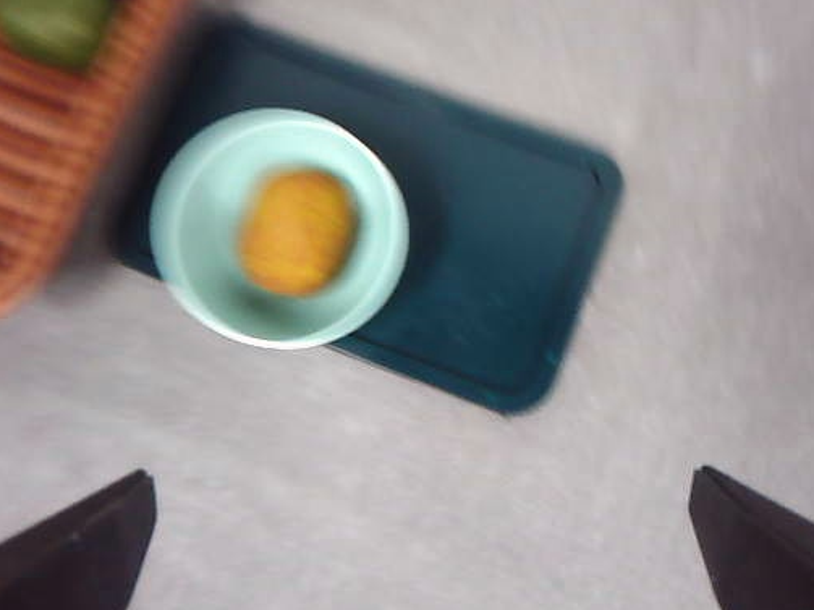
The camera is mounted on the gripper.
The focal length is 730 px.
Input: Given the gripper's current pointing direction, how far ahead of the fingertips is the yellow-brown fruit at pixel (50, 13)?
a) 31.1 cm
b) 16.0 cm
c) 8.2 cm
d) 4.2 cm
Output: a
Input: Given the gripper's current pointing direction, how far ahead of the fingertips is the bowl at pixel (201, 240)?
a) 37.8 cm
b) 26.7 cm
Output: b
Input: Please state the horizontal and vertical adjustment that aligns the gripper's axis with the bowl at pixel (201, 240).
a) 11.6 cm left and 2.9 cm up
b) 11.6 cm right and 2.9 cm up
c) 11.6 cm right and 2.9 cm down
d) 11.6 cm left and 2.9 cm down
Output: d
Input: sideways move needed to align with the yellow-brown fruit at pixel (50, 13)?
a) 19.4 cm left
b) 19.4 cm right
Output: a
